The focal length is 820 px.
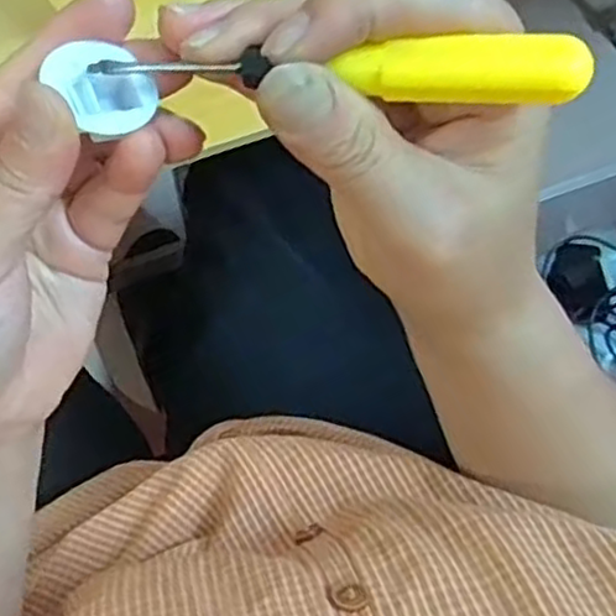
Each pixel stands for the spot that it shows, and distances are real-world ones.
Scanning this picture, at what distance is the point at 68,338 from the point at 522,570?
17.4 cm

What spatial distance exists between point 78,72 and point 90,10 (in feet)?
0.066

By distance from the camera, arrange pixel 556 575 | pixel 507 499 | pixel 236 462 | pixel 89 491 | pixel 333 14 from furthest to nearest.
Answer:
pixel 89 491 > pixel 236 462 > pixel 507 499 > pixel 556 575 > pixel 333 14

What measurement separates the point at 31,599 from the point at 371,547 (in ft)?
0.576

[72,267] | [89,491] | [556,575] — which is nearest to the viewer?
[72,267]

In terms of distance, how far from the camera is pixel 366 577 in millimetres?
296

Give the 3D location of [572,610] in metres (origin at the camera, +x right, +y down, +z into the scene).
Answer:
(0.084, 0.097, 0.278)

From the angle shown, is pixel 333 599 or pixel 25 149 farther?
pixel 333 599

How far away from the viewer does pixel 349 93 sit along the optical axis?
0.203 meters

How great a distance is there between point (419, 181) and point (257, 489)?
20.9 cm

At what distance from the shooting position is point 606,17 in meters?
1.320

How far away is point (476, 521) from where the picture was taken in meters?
0.319

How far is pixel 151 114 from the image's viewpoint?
22.7 centimetres

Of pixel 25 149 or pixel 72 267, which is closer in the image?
pixel 25 149

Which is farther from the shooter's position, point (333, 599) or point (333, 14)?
point (333, 599)

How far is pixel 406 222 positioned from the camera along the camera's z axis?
0.217 m

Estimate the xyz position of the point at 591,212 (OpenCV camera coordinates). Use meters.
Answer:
(0.254, -0.087, 0.761)

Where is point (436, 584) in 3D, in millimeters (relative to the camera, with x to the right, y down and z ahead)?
(43, 95, 291)

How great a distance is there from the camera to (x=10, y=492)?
280 millimetres

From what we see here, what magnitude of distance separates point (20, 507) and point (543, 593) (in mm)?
183

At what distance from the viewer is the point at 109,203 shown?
0.243 metres

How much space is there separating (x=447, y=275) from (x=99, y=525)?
24.3 cm

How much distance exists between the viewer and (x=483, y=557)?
0.984 feet
